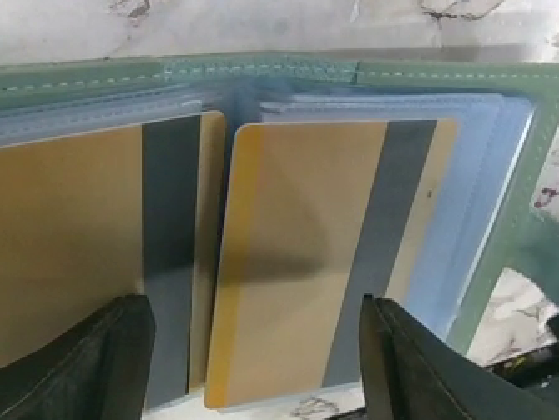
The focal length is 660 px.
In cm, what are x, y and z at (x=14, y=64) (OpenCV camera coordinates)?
(-4.8, -2.7, 12.0)

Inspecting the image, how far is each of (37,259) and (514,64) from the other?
4.79 inches

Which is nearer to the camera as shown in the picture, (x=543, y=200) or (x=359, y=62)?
(x=359, y=62)

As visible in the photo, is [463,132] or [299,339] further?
[299,339]

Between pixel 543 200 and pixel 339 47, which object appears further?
pixel 543 200

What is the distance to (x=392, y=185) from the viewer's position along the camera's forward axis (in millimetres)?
154

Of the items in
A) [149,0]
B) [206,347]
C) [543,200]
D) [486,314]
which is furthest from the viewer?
[486,314]

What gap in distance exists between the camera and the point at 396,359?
106mm

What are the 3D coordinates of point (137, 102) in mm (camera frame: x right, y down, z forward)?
(-28, -21, 128)

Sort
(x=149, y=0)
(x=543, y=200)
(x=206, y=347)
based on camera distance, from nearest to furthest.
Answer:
(x=149, y=0) → (x=206, y=347) → (x=543, y=200)

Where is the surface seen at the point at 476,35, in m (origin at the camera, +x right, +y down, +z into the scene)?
(0.050, -0.044, 0.167)

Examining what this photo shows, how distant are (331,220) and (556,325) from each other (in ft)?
0.22

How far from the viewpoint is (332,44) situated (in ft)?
0.49

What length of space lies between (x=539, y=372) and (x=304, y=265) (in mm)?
199

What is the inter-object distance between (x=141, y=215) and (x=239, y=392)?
0.07 metres

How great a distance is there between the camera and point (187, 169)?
0.445 ft

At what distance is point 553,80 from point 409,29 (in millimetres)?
40

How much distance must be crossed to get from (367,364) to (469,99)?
0.209 ft

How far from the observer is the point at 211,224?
147 millimetres

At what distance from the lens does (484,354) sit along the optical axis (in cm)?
26.4

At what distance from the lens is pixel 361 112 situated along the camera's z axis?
0.14 metres

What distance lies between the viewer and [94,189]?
0.13m

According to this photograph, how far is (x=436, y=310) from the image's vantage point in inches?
7.44
